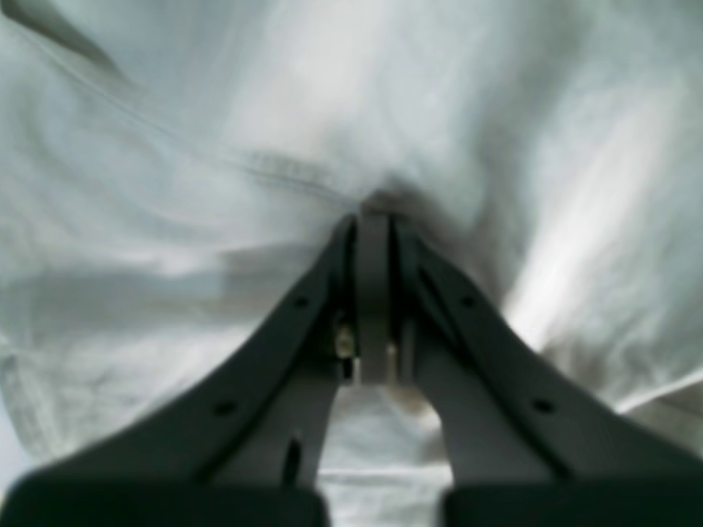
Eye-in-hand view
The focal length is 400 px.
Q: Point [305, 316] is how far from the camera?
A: roughly 0.081 m
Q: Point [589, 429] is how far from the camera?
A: roughly 0.052 m
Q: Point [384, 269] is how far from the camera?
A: roughly 0.094 m
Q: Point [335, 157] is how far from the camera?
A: roughly 0.114 m
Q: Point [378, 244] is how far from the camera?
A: roughly 0.099 m
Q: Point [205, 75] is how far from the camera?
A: roughly 0.116 m
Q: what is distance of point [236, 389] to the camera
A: roughly 0.064 m
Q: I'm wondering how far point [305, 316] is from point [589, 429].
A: roughly 0.052 m
